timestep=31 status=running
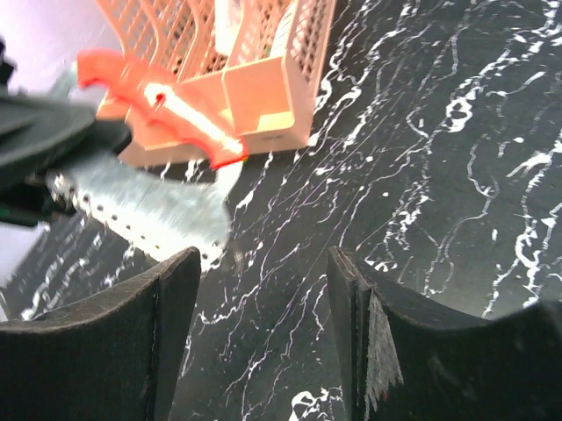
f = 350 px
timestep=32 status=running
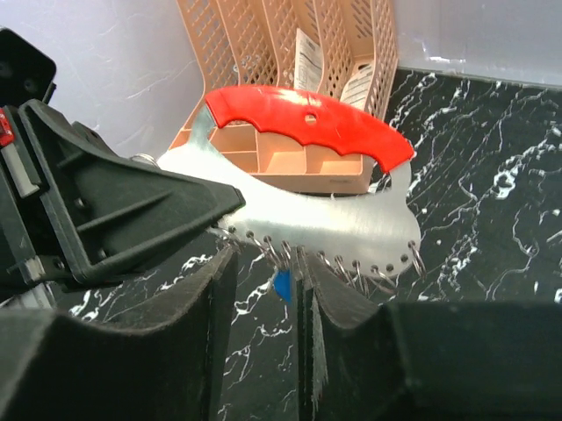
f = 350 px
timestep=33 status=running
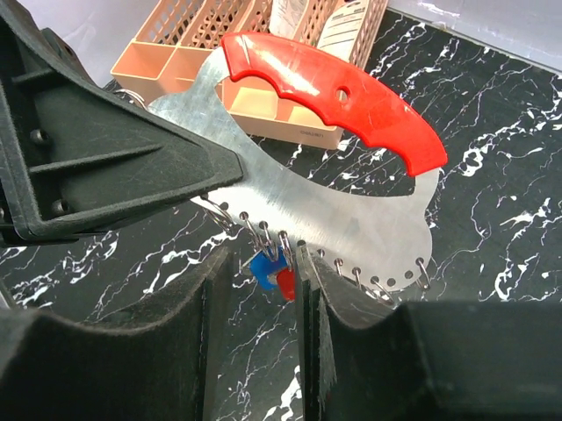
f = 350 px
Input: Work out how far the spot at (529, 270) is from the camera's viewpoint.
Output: 356 mm.
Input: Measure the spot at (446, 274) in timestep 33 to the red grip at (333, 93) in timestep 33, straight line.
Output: roughly 292 mm
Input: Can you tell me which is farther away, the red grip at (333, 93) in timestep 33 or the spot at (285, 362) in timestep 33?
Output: My answer is the spot at (285, 362) in timestep 33.
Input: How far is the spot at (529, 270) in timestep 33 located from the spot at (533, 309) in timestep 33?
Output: My estimate is 401 mm.
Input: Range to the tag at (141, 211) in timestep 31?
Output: The depth is 186 mm.
